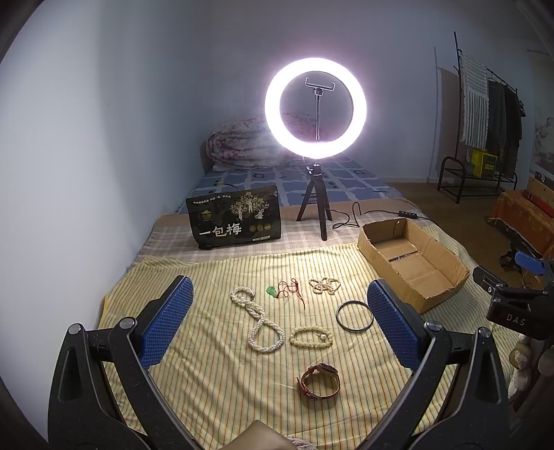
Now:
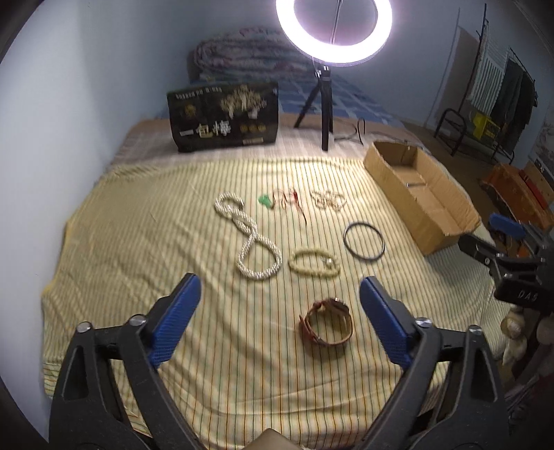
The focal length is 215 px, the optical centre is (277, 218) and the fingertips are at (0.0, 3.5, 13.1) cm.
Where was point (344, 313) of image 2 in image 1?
[334, 374]
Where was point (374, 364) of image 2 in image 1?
[362, 412]
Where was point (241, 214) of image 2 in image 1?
[252, 303]
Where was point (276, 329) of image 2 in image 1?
[278, 387]
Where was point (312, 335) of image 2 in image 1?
[306, 390]
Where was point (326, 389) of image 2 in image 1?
[319, 432]
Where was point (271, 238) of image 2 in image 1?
[276, 321]
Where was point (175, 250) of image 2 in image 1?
[200, 330]
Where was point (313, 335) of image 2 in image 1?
[307, 391]
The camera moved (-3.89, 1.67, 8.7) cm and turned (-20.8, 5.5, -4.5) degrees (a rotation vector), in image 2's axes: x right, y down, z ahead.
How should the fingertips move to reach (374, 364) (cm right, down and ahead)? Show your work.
Match in image 1: (362, 412)
Lens distortion: too large to triangulate
Depth by eye ≈ 19.6 cm
Right of the camera ≈ 11.8 cm
Down from the camera ≈ 17.7 cm
From the fingertips = (right, down, depth) - fingertips = (11.8, 17.7, 19.6) - (0.0, 3.5, 13.1) = (11.8, 14.2, 6.5) cm
Between the fingers? no
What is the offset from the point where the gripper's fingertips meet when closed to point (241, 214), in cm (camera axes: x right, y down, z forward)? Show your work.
Match in image 1: (252, 303)
Lens distortion: too large to triangulate
Depth by eye ≈ 32.2 cm
Right of the camera = (x - centre x) × depth / focal length = (241 - 277) × 32.2 / 215 = -5.4 cm
Down from the camera = (y - centre y) × depth / focal length = (214 - 218) × 32.2 / 215 = -0.6 cm
From the fingertips = (right, down, depth) - fingertips = (-5.4, -0.6, 32.2) - (0.0, 3.5, 13.1) = (-5.4, -4.1, 19.1) cm
Between the fingers? no
